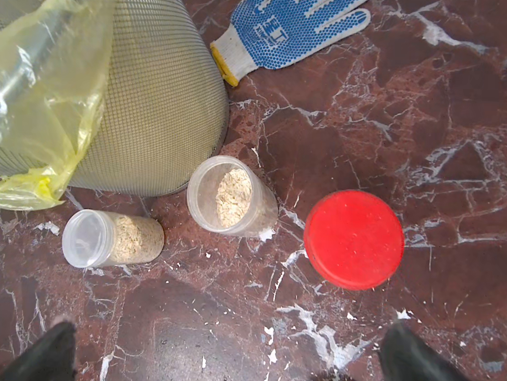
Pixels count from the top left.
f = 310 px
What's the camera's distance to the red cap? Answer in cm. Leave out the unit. 22.2
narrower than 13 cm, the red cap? Yes
